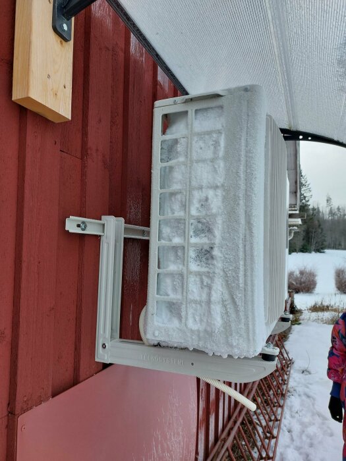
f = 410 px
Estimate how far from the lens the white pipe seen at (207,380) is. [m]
0.880
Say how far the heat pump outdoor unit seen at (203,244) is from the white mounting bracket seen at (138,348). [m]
0.285
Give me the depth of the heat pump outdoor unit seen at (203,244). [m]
0.809
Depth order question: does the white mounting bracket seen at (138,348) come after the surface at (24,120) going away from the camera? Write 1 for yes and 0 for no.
1
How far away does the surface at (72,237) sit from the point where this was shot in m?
0.879
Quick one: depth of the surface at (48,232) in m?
0.805
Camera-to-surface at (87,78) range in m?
0.920
